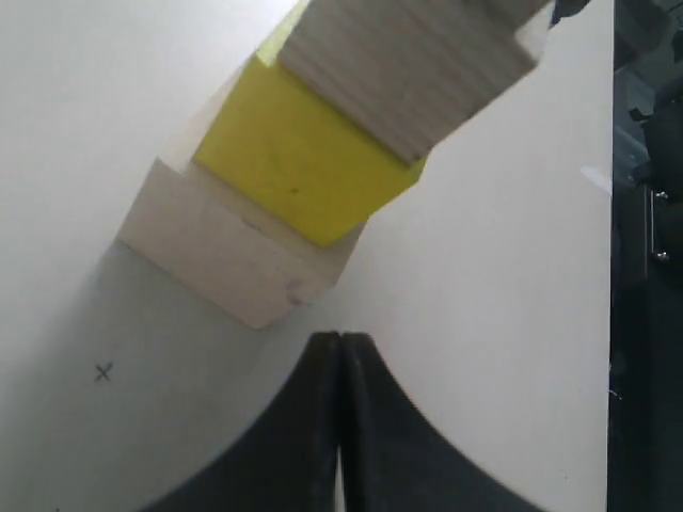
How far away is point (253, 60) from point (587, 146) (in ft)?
1.456

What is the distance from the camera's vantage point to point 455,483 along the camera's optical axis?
6.4cm

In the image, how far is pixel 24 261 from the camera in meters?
0.220

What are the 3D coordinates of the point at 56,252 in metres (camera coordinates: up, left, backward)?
(-0.009, 0.122, -0.228)

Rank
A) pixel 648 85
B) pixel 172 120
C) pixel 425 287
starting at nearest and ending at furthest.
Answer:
pixel 172 120 < pixel 425 287 < pixel 648 85

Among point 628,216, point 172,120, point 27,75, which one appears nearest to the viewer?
point 27,75

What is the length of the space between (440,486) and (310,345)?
49 mm

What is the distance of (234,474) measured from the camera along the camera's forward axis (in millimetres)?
65

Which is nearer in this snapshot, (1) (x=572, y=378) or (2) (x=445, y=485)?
(2) (x=445, y=485)

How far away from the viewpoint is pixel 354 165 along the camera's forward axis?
158mm

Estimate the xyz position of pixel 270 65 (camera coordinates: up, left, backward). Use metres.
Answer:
(0.045, 0.019, -0.143)

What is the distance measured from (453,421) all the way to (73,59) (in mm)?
281

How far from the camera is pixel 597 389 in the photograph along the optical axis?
0.378m

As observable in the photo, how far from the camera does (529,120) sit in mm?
468

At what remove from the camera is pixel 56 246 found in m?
0.229

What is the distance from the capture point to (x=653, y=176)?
1265 millimetres

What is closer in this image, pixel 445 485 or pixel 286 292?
pixel 445 485

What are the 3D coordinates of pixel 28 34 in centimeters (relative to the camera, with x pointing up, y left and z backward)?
(9.7, 15.2, -25.9)

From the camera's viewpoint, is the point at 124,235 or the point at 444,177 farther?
the point at 444,177

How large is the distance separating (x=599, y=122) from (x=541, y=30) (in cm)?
47.0

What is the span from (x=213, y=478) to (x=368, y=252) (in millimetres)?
256

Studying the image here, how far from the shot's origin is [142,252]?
0.790 ft

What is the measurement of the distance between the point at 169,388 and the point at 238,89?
0.142m
